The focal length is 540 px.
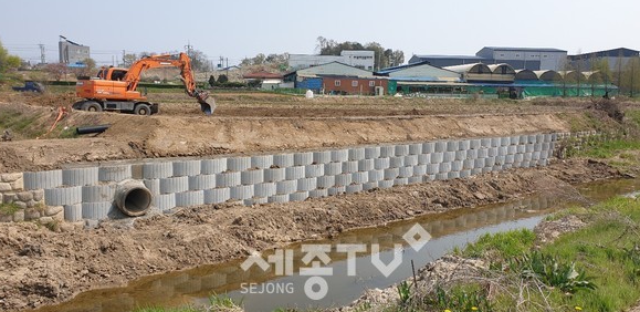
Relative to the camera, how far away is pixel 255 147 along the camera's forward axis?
12.6 meters

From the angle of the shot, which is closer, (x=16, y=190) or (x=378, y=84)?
(x=16, y=190)

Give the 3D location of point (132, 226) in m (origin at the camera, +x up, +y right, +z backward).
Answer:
(-1.20, -3.20, -9.26)

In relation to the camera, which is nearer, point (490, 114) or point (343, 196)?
point (343, 196)

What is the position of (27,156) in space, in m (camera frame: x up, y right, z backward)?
(-0.01, -4.89, -9.08)

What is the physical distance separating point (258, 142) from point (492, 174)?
304 inches

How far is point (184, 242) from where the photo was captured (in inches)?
358

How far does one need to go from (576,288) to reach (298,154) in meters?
6.91

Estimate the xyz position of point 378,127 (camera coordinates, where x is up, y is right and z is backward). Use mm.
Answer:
(806, 1675, -15547)

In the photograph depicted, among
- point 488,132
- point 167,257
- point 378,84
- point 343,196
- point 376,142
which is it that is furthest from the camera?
point 378,84

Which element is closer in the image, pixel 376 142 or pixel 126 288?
pixel 126 288

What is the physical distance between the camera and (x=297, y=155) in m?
11.8

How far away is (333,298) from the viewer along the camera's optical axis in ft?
25.6

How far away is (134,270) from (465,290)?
16.7ft

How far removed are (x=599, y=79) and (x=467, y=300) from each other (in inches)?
2082

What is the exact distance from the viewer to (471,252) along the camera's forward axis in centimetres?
851

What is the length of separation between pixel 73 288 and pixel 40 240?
982mm

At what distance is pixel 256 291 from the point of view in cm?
814

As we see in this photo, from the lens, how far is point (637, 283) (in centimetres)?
626

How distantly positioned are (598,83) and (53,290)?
54.2 meters

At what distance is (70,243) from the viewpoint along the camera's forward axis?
8.15m

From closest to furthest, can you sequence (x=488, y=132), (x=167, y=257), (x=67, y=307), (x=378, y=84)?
(x=67, y=307)
(x=167, y=257)
(x=488, y=132)
(x=378, y=84)

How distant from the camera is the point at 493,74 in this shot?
6260cm
